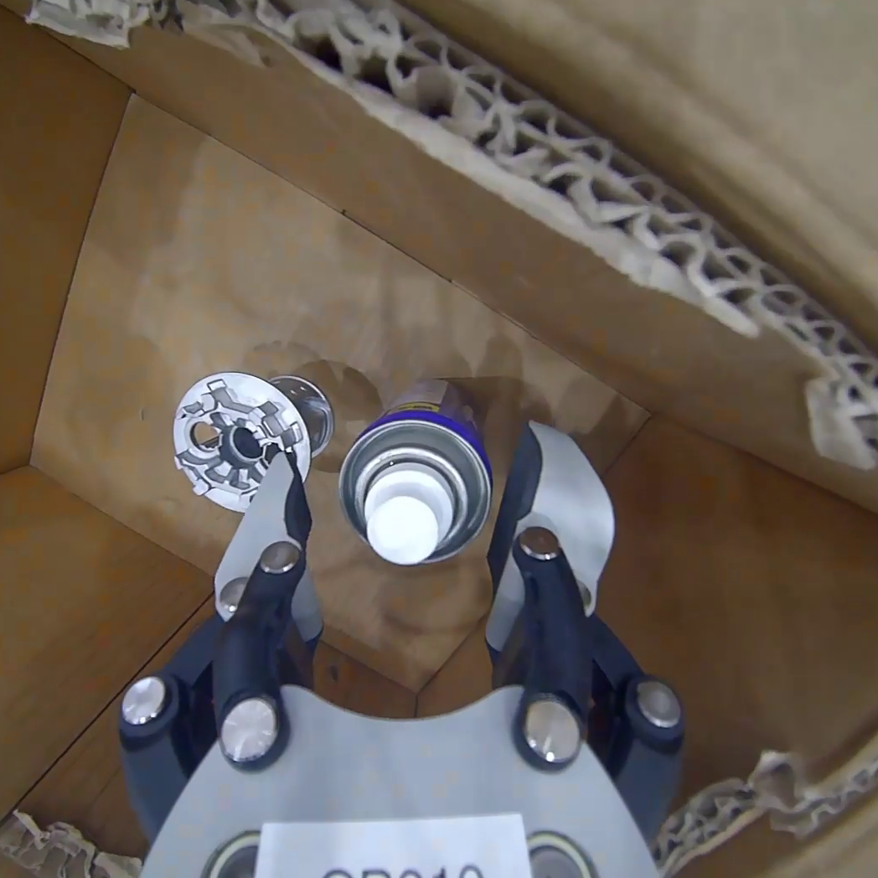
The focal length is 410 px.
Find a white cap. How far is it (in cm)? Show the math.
Pixel: (408, 501)
Opposite edges: (408, 462), (408, 564)
Size in pixels = 564 − 462 = 102 px
Real size ≈ 2.3 cm
Depth = focal length × real size / size in pixels = 410 × 2.3 / 102 = 9.2 cm
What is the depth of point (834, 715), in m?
0.071
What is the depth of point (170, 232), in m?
0.195
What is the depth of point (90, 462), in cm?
23.9
